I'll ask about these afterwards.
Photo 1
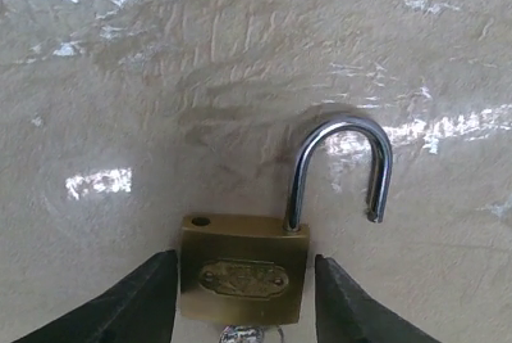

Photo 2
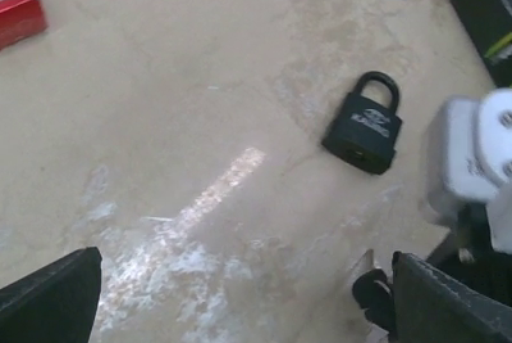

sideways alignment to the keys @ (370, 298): Right 7.1 cm.
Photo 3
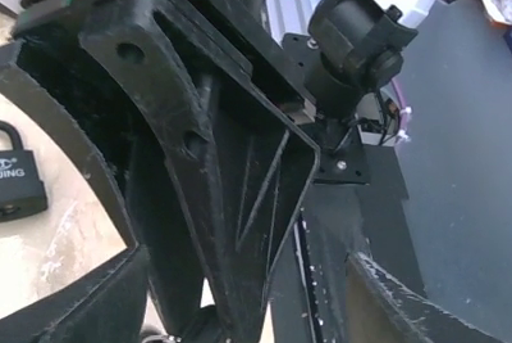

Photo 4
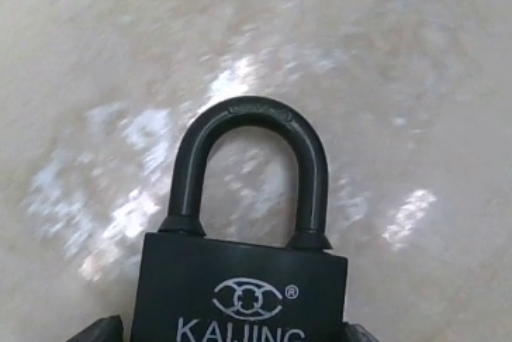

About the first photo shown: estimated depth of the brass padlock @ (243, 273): 14.2 cm.
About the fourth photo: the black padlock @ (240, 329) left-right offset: Right 0.3 cm.
